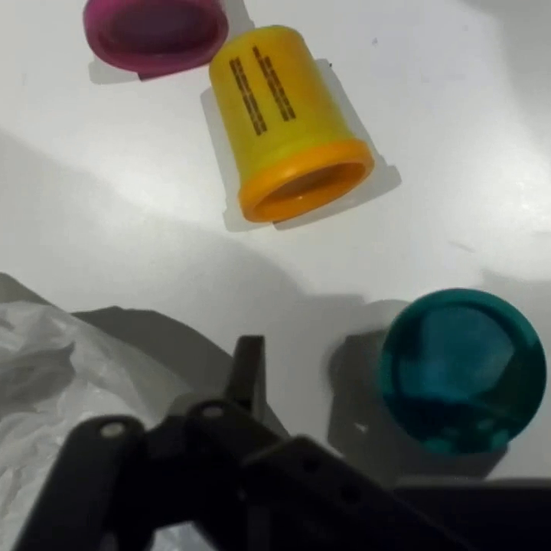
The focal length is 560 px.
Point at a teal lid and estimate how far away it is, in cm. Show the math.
Position in the image: (462, 371)
Opposite edges: (378, 371), (546, 371)
Size in pixels = 546 - 378 = 168 px
Actual size ≈ 5.2 cm
Distance = focal length × actual size / size in pixels = 560 × 5.2 / 168 = 17.3 cm
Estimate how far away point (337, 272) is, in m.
0.23
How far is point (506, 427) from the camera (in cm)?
17.3
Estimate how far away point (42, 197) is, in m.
0.23
